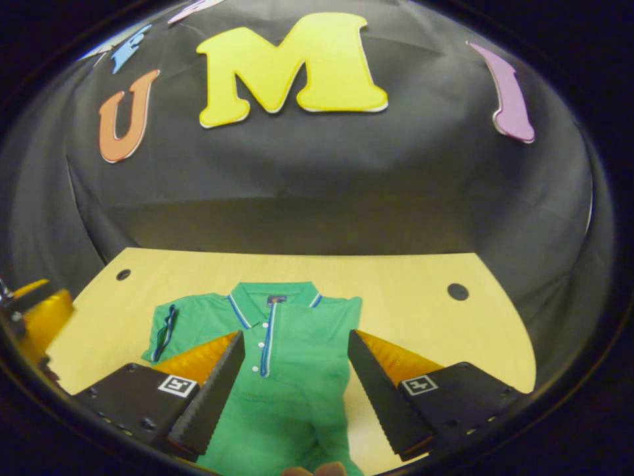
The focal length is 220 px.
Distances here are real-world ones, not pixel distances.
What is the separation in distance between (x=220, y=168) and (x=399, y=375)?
0.422 meters

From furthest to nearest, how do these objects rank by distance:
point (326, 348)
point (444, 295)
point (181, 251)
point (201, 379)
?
1. point (181, 251)
2. point (444, 295)
3. point (326, 348)
4. point (201, 379)

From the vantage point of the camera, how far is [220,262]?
18.63 inches

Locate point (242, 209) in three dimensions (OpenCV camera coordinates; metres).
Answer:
(-0.150, -0.067, 0.404)

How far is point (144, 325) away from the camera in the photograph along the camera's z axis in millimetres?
274

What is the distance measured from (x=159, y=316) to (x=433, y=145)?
619 millimetres

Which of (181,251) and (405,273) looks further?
(181,251)

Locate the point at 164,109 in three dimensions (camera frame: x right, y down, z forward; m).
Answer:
(-0.325, -0.332, 0.286)

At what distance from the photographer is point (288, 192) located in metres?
0.374

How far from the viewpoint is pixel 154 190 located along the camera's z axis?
382 mm

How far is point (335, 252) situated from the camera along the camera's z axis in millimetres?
487

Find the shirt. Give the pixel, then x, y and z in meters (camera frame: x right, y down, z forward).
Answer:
[281, 390], at (-0.041, 0.231, 0.210)

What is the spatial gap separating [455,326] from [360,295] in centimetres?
20.4

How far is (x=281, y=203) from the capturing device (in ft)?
1.279

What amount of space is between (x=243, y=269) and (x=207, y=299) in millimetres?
118

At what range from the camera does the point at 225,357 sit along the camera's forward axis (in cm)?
9.5

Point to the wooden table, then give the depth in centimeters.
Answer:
[413, 297], 36.9 centimeters

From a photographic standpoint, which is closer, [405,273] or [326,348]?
[326,348]

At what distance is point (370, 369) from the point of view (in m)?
0.095
